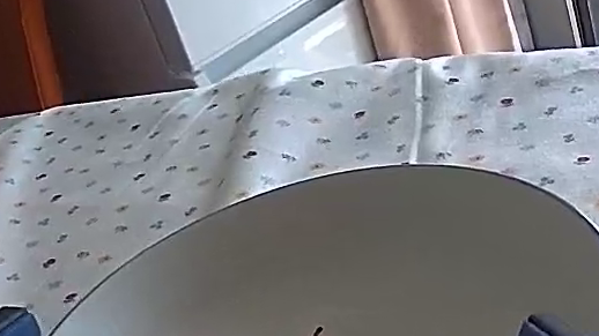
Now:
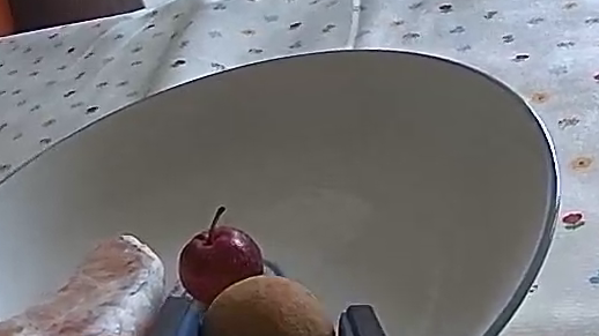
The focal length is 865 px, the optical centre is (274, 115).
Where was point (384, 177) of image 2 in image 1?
[465, 291]
